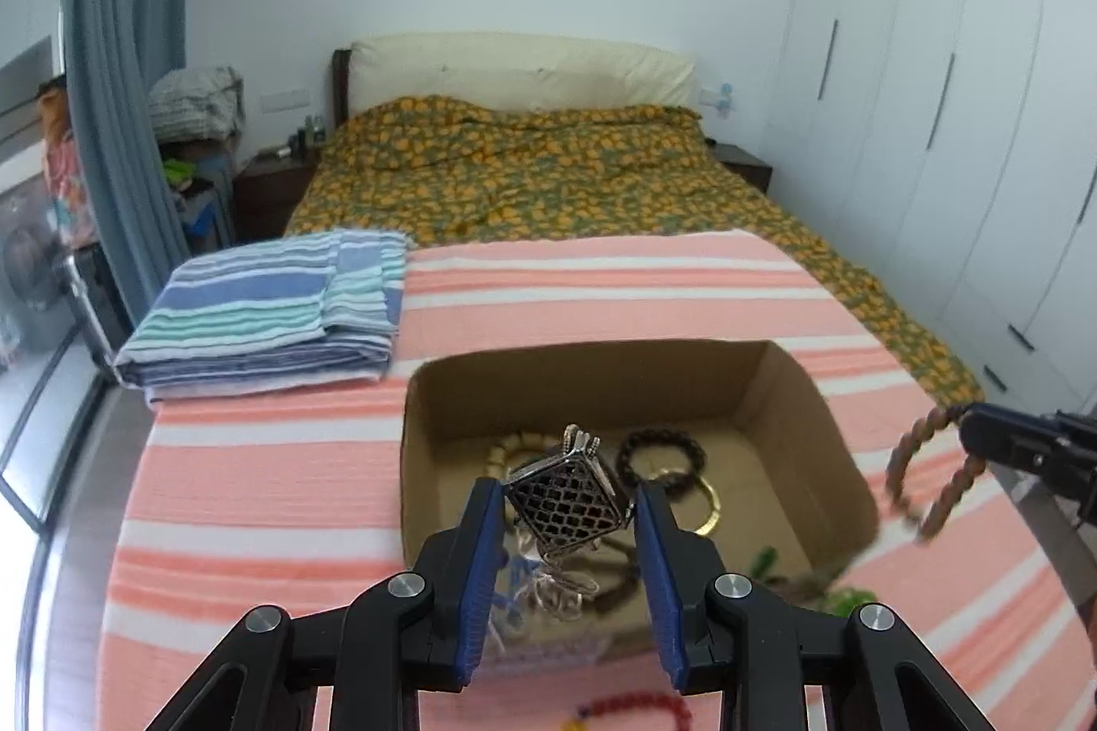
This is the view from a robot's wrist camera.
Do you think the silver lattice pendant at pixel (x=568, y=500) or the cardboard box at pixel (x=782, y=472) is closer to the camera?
silver lattice pendant
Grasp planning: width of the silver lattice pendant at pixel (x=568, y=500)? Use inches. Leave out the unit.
1.1
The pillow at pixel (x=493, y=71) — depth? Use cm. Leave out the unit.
183.8
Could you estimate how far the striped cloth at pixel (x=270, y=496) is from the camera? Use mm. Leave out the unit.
324
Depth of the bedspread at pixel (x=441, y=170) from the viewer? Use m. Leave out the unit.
1.720
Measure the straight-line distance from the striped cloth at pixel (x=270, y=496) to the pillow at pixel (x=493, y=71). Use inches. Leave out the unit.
81.7
